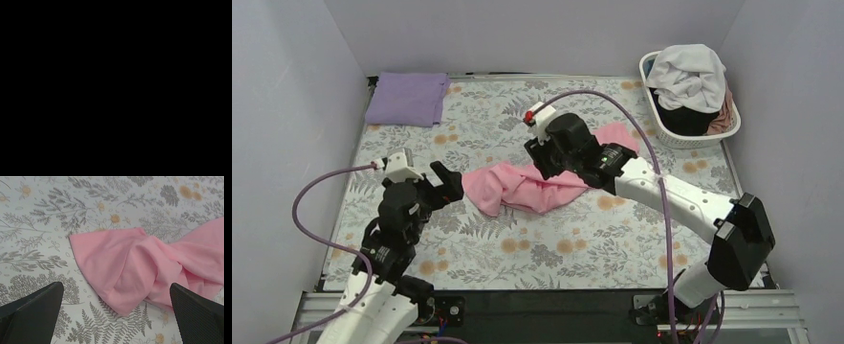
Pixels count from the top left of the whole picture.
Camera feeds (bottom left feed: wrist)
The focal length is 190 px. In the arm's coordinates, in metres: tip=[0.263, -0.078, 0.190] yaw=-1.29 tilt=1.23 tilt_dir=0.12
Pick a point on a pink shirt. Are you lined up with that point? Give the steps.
Pink shirt: at (116, 305)
Going straight down, the gripper lands at: (71, 306)
Gap right in the picture ≈ 0.070 m
Gap up in the picture ≈ 0.001 m
Picture right, in the arm's axes = (cos(yaw), sin(yaw)) = (cos(-1.29), sin(-1.29)) = (0.277, -0.961)
Picture up, in the arm's axes = (-sin(yaw), cos(yaw)) = (0.961, 0.277)
Move = gap right × picture right + gap up × picture up = 0.070 × (0.277, -0.961) + 0.001 × (0.961, 0.277) = (0.020, -0.067) m
Target = tip + move = (0.263, -0.078) + (0.020, -0.067) = (0.283, -0.145) m
Distance to move = √(0.020² + (-0.067)²) = 0.070 m
Lined up (within 0.02 m)? 0.070 ≥ 0.02, so no
